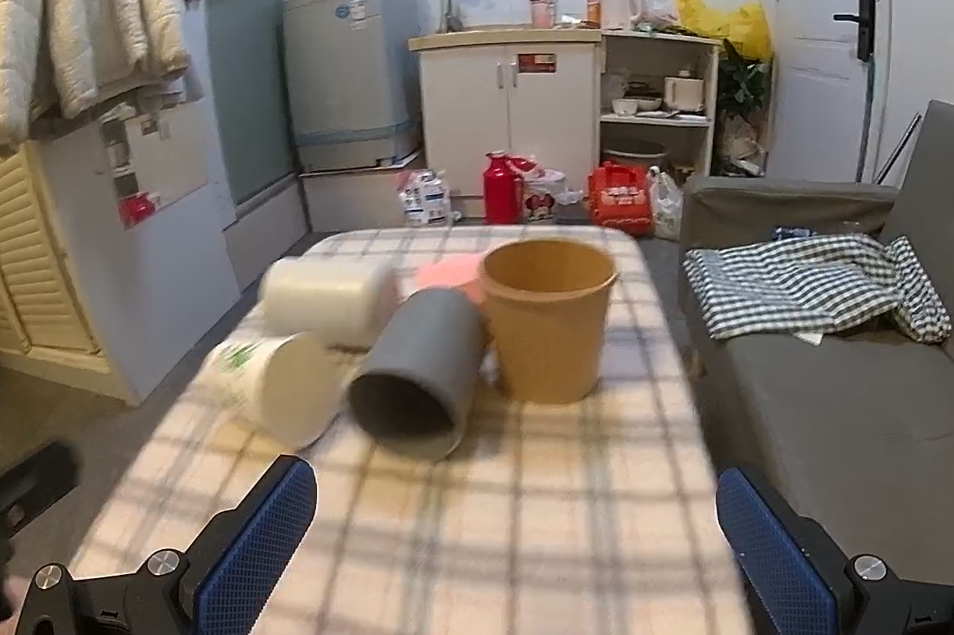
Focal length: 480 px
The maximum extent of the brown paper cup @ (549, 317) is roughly 0.11 metres.
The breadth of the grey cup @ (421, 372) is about 0.07 metres.
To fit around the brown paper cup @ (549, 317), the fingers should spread 0.08 metres.
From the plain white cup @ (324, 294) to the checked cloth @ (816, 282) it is 0.82 metres.
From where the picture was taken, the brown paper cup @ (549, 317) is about 0.28 metres away.
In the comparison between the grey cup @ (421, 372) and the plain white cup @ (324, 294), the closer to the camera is the grey cup.
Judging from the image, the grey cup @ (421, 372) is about 0.11 metres long.
